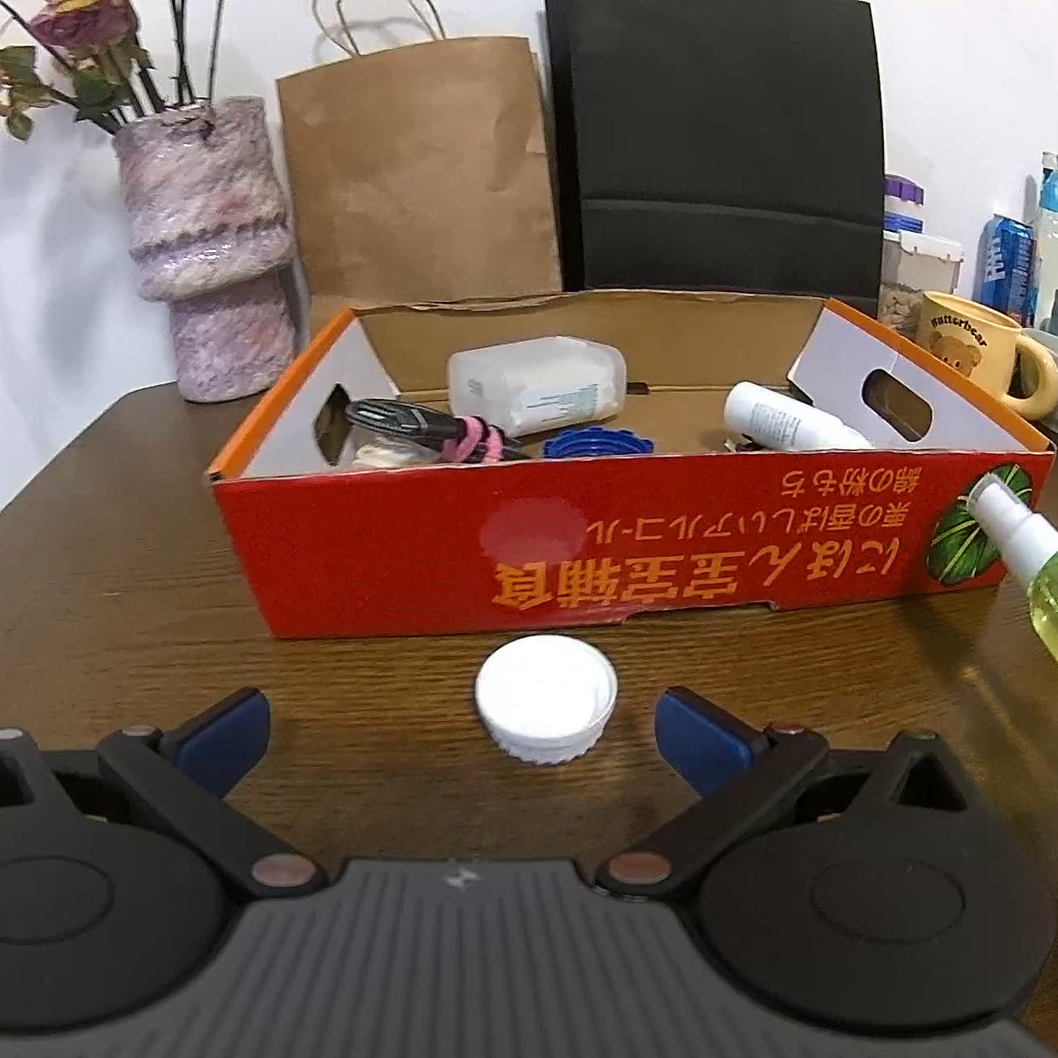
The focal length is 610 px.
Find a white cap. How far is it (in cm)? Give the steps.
Position in the image: (546, 692)
Endpoints: (476, 699), (614, 699)
Size in pixels = 614 − 476 = 138 px
Actual size ≈ 4.1 cm
Distance from the camera = focal length × actual size / size in pixels = 610 × 4.1 / 138 = 18.1 cm
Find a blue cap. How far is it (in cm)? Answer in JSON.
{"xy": [587, 439], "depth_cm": 29.1}
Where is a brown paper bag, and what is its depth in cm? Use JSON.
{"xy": [415, 148], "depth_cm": 39.5}
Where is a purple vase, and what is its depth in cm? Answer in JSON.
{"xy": [212, 247], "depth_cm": 38.2}
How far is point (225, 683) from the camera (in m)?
0.211
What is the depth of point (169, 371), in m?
0.562
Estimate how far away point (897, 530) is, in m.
0.184
